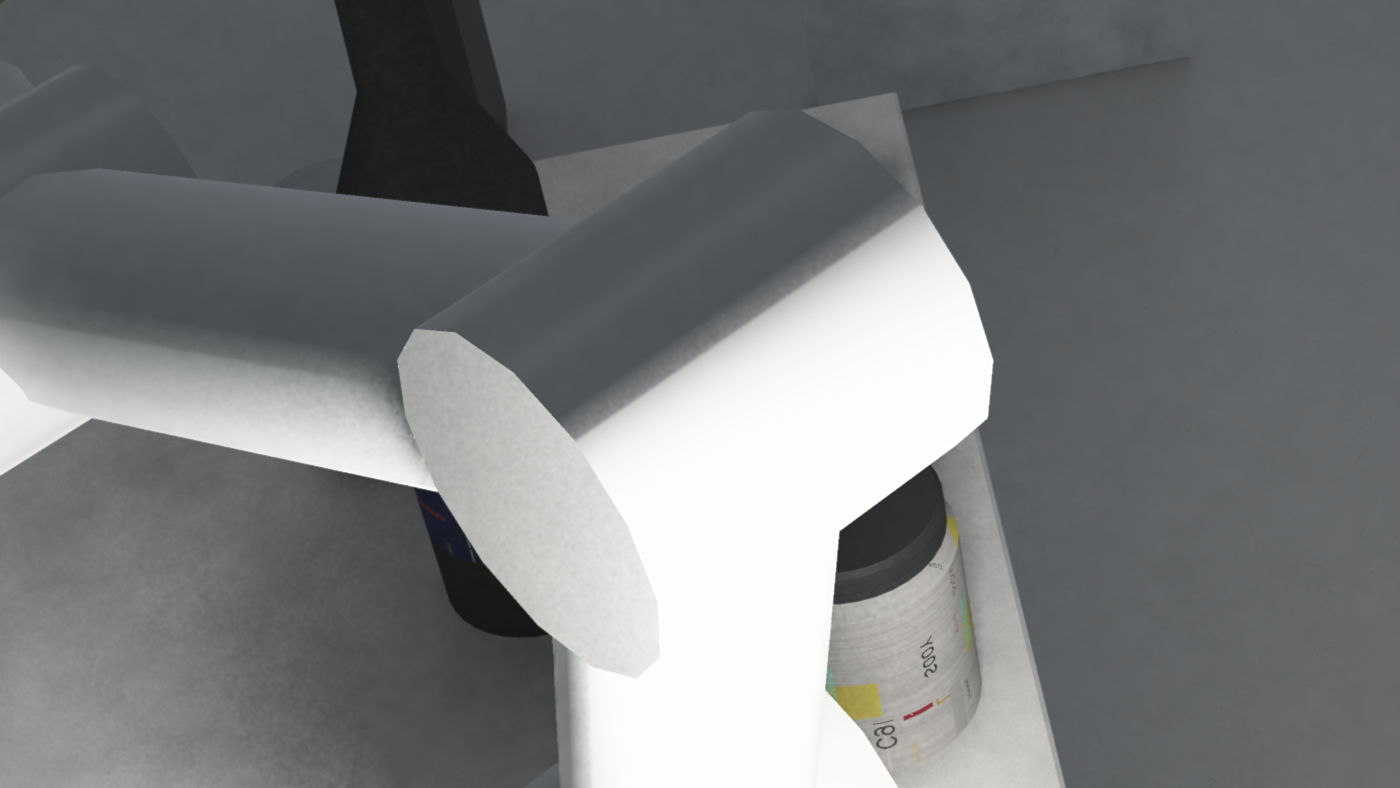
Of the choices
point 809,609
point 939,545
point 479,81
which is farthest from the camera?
point 479,81

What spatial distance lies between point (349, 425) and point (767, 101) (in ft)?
7.643

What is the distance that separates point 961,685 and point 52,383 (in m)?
0.379

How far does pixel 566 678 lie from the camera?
75.5 centimetres

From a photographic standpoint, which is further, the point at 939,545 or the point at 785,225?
the point at 939,545

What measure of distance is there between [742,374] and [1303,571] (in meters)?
1.841

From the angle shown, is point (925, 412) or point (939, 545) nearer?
point (925, 412)

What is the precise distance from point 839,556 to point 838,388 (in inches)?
14.74

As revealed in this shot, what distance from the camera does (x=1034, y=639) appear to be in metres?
2.406

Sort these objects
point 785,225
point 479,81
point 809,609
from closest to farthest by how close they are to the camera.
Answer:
1. point 785,225
2. point 809,609
3. point 479,81

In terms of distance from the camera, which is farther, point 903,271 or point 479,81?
point 479,81

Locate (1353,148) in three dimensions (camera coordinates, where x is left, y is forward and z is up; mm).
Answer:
(-613, 2815, 230)

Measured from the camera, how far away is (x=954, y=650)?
105.7 cm

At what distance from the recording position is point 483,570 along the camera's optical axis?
114.3cm

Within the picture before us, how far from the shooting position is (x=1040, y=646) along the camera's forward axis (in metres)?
2.399

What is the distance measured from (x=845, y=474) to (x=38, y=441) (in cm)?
31.1

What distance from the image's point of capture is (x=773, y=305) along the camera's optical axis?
64.6 centimetres

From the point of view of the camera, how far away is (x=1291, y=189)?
278.4 cm

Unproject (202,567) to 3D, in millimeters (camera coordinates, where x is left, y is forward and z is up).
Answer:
(204, 1227, -71)

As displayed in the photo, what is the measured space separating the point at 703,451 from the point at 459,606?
550mm

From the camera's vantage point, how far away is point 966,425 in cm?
68.7

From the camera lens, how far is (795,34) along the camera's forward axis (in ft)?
10.222

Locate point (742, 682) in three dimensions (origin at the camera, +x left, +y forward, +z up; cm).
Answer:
(-1.0, 72.5, -7.0)
